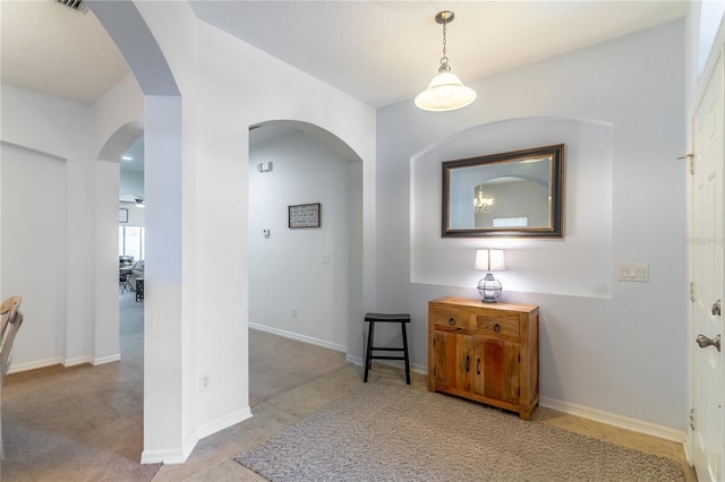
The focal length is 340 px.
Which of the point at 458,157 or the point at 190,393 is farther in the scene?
the point at 458,157

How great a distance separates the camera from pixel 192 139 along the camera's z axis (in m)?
2.12

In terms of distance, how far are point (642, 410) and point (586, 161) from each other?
1.79 meters

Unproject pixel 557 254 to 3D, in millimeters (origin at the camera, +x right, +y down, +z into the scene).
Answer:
(1551, 103, 2688)

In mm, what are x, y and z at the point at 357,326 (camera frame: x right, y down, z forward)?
(-55, 914, 3621)

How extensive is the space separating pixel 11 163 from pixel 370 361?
4.07m

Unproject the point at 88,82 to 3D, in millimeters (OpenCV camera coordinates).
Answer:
(-2535, -1475, 3139)

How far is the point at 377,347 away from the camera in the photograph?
354cm

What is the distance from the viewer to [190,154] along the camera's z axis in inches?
82.7

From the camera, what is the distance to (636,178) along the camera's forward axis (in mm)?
2340

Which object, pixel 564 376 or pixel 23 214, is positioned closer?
pixel 564 376

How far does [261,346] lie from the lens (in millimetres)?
4164

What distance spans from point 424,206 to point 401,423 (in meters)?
1.97

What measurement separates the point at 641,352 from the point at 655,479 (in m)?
0.79

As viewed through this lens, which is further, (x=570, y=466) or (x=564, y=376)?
(x=564, y=376)

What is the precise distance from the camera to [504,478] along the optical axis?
6.06ft

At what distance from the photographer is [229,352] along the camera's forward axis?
2.39 metres

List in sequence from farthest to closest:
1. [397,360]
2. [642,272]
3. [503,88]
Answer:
[397,360] → [503,88] → [642,272]

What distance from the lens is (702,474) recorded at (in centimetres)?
167

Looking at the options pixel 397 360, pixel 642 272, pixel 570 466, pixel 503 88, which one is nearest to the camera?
pixel 570 466

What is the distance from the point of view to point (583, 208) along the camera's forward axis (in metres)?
2.57

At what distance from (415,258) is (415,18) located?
2082mm

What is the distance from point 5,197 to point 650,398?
575 centimetres
